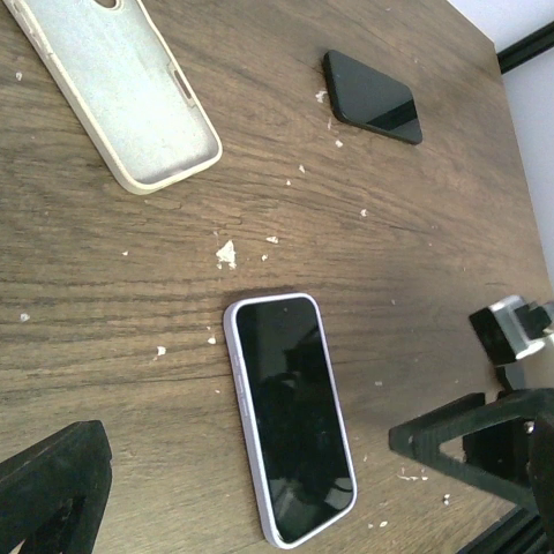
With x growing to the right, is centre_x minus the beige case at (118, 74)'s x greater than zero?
Yes.
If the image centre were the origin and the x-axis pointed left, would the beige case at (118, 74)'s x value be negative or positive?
Positive.
